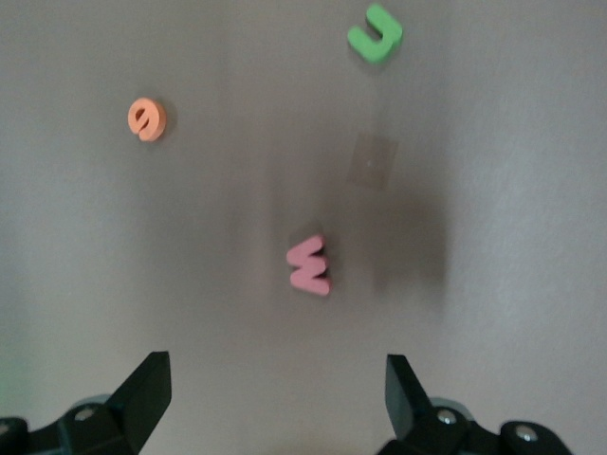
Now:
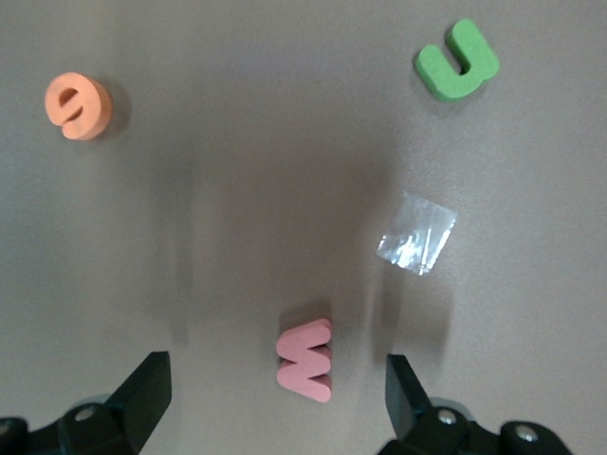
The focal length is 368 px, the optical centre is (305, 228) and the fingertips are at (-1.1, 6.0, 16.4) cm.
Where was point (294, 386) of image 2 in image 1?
[302, 285]
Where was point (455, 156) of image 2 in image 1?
[389, 101]
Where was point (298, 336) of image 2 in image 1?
[300, 247]
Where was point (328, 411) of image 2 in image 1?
[330, 304]
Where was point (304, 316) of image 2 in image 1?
[304, 235]
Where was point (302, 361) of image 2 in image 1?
[305, 265]
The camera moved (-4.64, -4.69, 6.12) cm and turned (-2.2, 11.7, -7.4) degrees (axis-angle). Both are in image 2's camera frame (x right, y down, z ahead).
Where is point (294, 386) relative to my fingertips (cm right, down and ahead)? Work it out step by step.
Match in image 1: (302, 285)
Lens distortion: small
Corrected for the turn = (302, 285) rotated by (2.2, -11.7, 7.4) degrees = (219, 266)
Shift in y = 266 - 386 = -120 px
Pixels from centre = 266 - 228 = 38 px
Depth = (focal length * move down - pixels from centre * move ahead) / shift = (368 * (-4.69) - 38 * 6.12) / (-120) = (-1725.92 - 232.56) / (-120) = -1958.48 / (-120) = 16.3 cm
Right of the camera = (x - centre x) * depth / focal length = (294 - 305) * 16.3 / 368 = -0.5 cm
Down from the camera = (y - centre y) * depth / focal length = (386 - 228) * 16.3 / 368 = 7.0 cm
From the fingertips = (right, down, depth) - fingertips = (-0.5, 7.0, 16.3) - (-1.1, 6.0, 16.4) = (0.6, 1.0, -0.1) cm
Between the fingers? maybe
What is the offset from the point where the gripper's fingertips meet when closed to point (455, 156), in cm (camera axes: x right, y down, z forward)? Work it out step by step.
Match in image 1: (389, 101)
Lens distortion: small
Corrected for the turn = (389, 101) rotated by (2.2, -11.7, 7.4) degrees = (329, 96)
Shift in x = 329 - 455 = -126 px
Pixels from centre = 329 - 305 = 24 px
Depth = (focal length * move right - pixels from centre * move ahead) / shift = (368 * (-4.64) - 24 * 6.12) / (-126) = (-1707.52 - 146.88) / (-126) = -1854.4 / (-126) = 14.7 cm
Right of the camera = (x - centre x) * depth / focal length = (455 - 305) * 14.7 / 368 = 6.0 cm
Down from the camera = (y - centre y) * depth / focal length = (156 - 228) * 14.7 / 368 = -2.9 cm
From the fingertips = (right, down, depth) - fingertips = (6.0, -2.9, 14.7) - (-1.1, 6.0, 16.4) = (7.1, -8.9, -1.7) cm
Between the fingers? no
